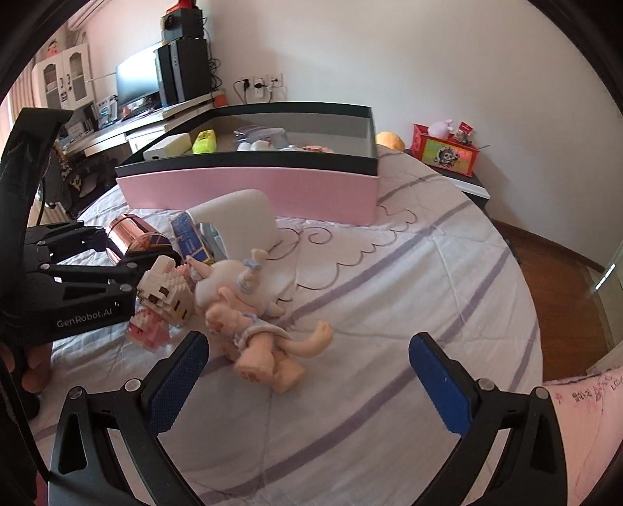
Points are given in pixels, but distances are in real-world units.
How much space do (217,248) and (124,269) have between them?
6.5cm

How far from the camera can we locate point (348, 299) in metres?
0.142

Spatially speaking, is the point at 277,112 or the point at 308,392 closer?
the point at 308,392

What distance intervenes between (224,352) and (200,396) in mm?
28

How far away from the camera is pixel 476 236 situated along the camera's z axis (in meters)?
0.178

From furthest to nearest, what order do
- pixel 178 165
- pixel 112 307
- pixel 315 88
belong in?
pixel 315 88 → pixel 178 165 → pixel 112 307

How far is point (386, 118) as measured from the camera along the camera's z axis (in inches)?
41.67

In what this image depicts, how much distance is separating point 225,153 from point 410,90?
4.097 feet

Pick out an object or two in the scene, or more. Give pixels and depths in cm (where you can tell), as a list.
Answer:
- monitor (136,81)
- bed (389,272): 15.5 cm
- doll (250,323): 10.1 cm
- pink pillow (584,420)
- red box (448,151): 91.2 cm
- wooden floor (565,280)

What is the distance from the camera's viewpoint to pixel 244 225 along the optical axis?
0.147m

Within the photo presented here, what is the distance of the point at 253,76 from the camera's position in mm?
1002

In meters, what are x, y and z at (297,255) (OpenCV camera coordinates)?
(-0.006, -0.008, 0.168)

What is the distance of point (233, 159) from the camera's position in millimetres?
170

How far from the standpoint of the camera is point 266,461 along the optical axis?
81mm

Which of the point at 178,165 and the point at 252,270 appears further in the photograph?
the point at 178,165

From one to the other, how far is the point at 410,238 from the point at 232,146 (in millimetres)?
287

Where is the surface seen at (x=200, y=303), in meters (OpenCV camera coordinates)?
(-0.052, 0.018, 0.109)

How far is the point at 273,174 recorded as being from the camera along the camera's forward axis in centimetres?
17.2
